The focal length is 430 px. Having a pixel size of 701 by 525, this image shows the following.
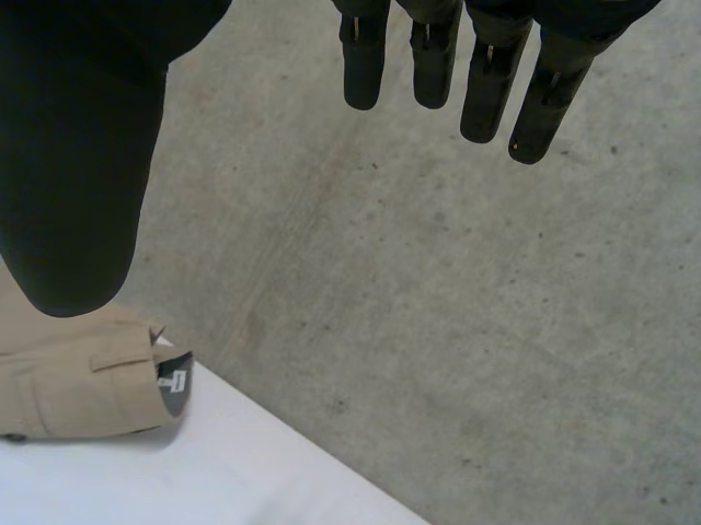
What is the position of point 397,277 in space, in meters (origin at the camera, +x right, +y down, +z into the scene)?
(0.076, 0.028, 0.655)

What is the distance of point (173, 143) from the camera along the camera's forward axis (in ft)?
2.48

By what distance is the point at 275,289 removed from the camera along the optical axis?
701 millimetres

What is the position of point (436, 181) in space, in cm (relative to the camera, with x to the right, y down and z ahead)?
(13.4, -11.7, 64.7)

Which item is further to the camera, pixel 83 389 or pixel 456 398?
pixel 456 398

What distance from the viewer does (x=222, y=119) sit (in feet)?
2.41

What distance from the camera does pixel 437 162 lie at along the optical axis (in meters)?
0.65

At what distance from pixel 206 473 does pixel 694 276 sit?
2.153 feet

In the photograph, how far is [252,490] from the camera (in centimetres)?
49.6

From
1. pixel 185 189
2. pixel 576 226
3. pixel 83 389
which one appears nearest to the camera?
pixel 83 389

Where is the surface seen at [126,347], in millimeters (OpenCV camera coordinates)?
(-213, 86, 415)

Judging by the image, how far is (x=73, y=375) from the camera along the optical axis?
39.7 centimetres

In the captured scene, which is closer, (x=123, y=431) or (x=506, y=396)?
(x=123, y=431)

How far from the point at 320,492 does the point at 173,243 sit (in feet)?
1.53

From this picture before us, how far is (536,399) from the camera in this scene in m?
0.60

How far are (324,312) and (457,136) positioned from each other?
1.100ft

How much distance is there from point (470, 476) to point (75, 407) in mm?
515

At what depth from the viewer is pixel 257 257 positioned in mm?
711

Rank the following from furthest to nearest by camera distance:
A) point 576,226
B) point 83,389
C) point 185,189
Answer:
point 185,189 → point 576,226 → point 83,389

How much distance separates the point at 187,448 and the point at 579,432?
513 mm

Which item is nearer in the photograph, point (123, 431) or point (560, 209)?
point (123, 431)

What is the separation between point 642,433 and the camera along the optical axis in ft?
1.86

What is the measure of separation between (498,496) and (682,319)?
1.131 feet
